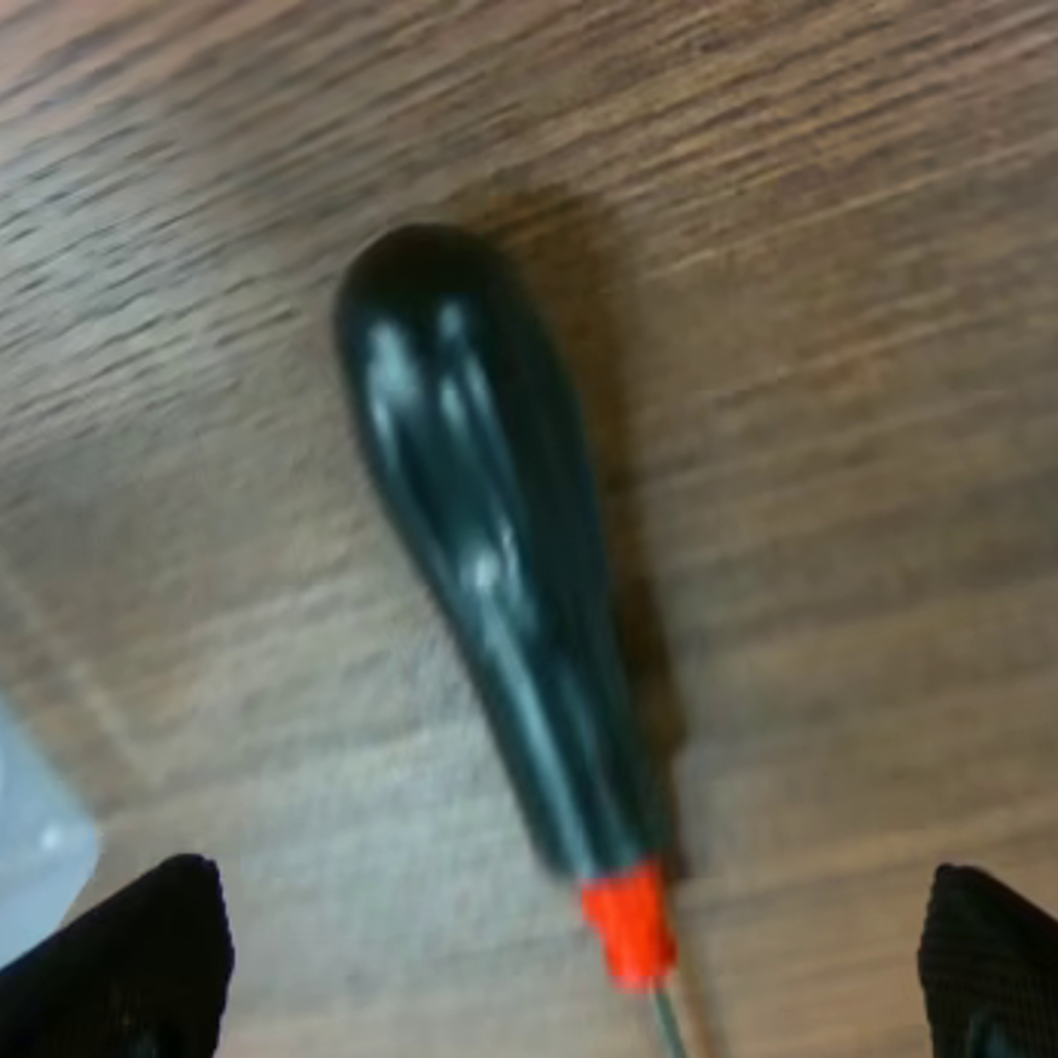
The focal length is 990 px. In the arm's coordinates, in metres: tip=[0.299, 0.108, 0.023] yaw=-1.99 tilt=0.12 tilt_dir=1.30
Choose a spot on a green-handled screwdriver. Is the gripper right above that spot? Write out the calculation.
Green-handled screwdriver: at (455, 382)
Where the gripper would land: (594, 771)
Gap right in the picture ≈ -0.014 m
Gap up in the picture ≈ 0.045 m
Picture right, in the arm's axes = (cos(yaw), sin(yaw)) = (cos(-1.99), sin(-1.99)) = (-0.407, -0.913)
Picture up, in the arm's axes = (-sin(yaw), cos(yaw)) = (0.913, -0.407)
Move = gap right × picture right + gap up × picture up = -0.014 × (-0.407, -0.913) + 0.045 × (0.913, -0.407) = (0.047, -0.006) m
New position = tip + move = (0.299, 0.108) + (0.047, -0.006) = (0.346, 0.102) m
Distance to move = √(0.047² + (-0.006)²) = 0.047 m
Lined up (within 0.02 m)? 0.047 ≥ 0.02, so no
